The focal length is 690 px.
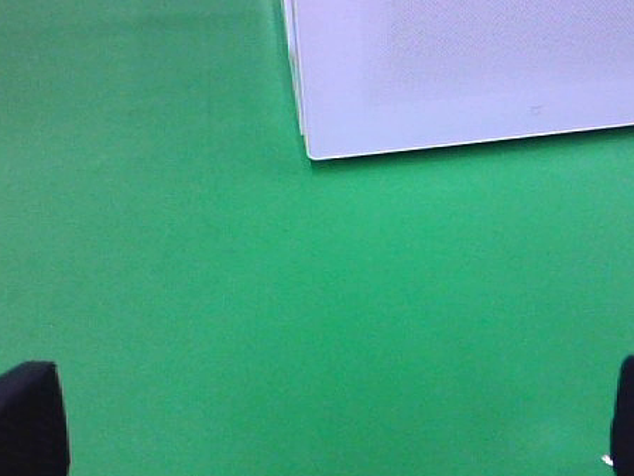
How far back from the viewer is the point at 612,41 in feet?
1.66

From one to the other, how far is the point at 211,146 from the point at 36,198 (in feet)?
0.47

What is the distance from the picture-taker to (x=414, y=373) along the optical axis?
0.42 metres

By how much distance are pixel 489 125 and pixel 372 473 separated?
0.29m

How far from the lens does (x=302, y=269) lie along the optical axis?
0.49 metres

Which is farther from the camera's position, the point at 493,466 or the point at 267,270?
the point at 267,270

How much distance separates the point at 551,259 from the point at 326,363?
176mm

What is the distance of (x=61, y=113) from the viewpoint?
0.63m

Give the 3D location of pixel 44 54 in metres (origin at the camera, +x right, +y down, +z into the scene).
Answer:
(-0.270, -0.183, 0.707)

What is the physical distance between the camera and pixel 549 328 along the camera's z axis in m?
0.44

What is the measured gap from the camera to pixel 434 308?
0.46 meters

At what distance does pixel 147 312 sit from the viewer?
1.544 ft

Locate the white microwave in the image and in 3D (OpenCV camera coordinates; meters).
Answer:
[544, 34], at (0.163, -0.146, 0.495)

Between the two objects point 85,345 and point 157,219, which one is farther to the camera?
point 157,219

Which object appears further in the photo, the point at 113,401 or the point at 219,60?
the point at 219,60

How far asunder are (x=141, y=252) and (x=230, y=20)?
1.079ft

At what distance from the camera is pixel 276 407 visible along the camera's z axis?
41.5cm

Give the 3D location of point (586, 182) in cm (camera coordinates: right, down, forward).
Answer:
(20.8, -4.3, 53.2)
